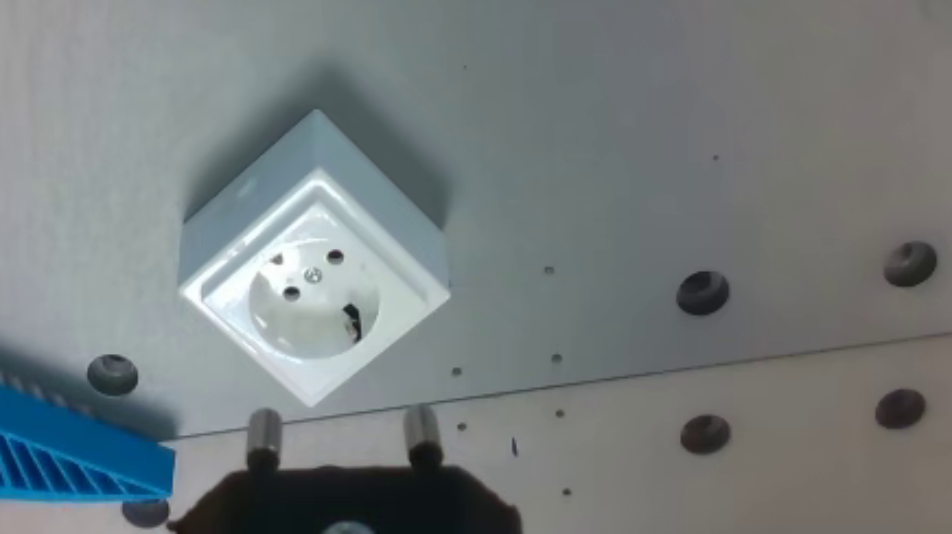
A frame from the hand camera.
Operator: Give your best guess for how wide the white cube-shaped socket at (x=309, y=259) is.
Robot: Roughly 7.3 cm.
